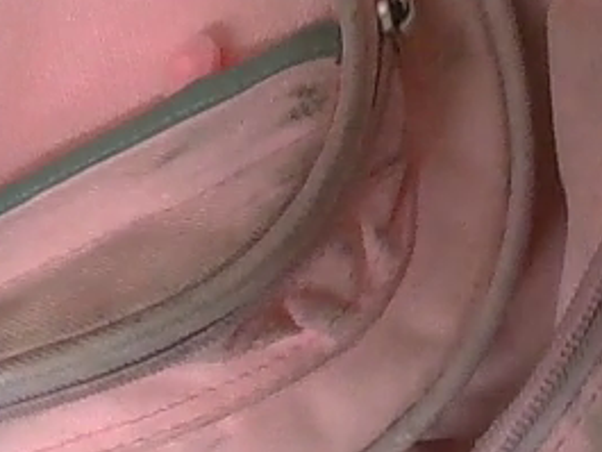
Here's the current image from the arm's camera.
Q1. Distance of the spot at (528, 48) from the lens?
(A) 7 in (B) 2 in (C) 4 in (D) 15 in
A1. (A)

Q2. How long would a straight line from the spot at (187, 430) to the spot at (480, 1) be?
(A) 8 in (B) 4 in
A2. (B)

Q3. Camera-to-spot at (480, 1) range?
(A) 1 in (B) 2 in (C) 3 in (D) 7 in
A3. (D)

Q4. How far is the spot at (246, 387) from me, looking through this camera?
(A) 7 in (B) 3 in (C) 5 in
A4. (A)

Q5. is the spot at (110, 112) further away than 20 in from cam
(A) No (B) Yes
A5. (A)

Q6. I'd like the distance from the camera to the spot at (82, 432).
(A) 5 in (B) 7 in (C) 11 in (D) 18 in
A6. (B)

